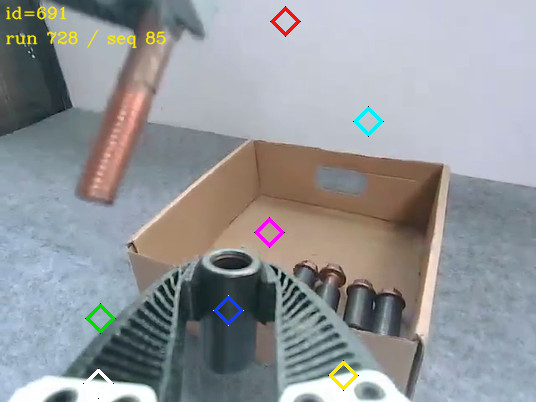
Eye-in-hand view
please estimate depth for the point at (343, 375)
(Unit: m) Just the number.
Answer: 0.078
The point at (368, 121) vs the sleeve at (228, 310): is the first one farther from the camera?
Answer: yes
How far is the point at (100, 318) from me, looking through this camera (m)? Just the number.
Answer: 0.280
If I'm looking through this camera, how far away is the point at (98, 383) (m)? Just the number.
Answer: 0.073
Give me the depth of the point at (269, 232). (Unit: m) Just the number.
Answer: 0.347
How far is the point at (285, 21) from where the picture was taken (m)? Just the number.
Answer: 0.437
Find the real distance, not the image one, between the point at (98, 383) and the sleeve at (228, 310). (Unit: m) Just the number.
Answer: 0.044
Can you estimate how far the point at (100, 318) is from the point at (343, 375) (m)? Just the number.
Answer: 0.249
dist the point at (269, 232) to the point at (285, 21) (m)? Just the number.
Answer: 0.249
